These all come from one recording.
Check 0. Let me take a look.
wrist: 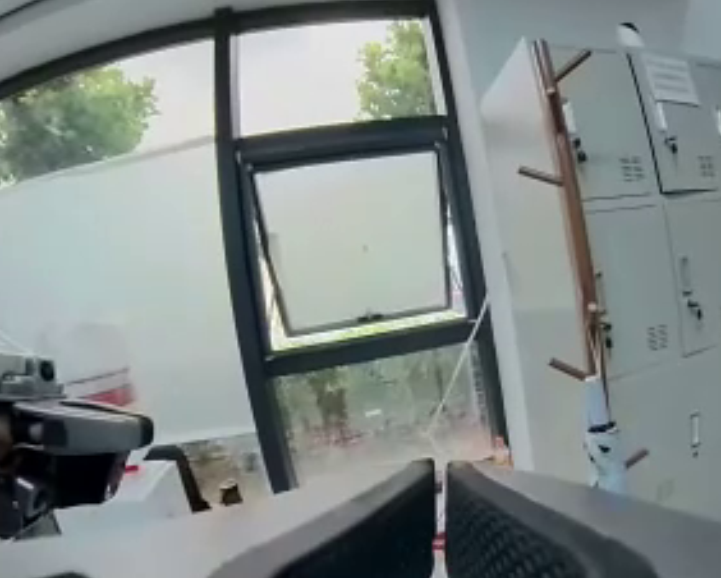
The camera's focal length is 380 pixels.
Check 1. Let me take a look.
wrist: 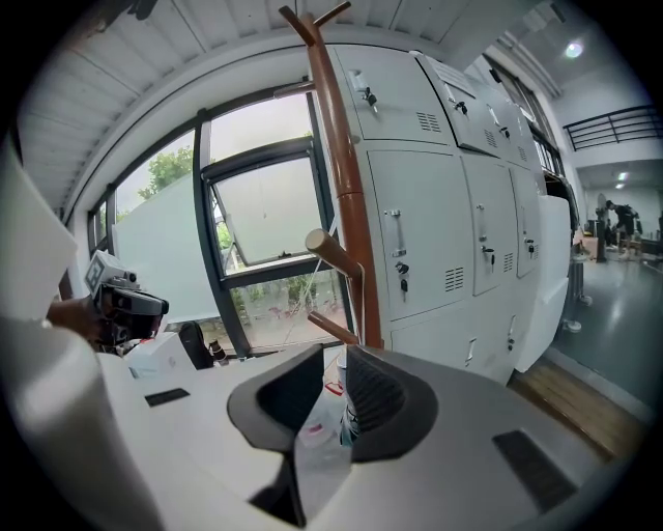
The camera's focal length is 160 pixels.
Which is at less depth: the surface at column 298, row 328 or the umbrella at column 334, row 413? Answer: umbrella at column 334, row 413
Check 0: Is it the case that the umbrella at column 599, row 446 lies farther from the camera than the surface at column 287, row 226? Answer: No.
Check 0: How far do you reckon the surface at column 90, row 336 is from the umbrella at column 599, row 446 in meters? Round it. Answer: 1.3
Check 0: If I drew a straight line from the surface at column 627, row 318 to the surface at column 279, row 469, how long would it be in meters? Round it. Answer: 1.4
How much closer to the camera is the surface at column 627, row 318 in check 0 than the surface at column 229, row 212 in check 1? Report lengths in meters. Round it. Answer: 0.3
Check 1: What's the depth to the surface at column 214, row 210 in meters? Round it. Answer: 1.0
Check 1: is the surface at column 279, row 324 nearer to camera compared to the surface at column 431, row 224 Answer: No.
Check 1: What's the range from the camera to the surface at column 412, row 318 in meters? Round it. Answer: 0.4
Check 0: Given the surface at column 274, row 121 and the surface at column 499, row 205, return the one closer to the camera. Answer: surface at column 499, row 205
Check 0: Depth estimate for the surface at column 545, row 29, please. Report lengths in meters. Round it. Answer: 1.3
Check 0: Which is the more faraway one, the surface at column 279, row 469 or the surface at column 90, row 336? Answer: surface at column 279, row 469
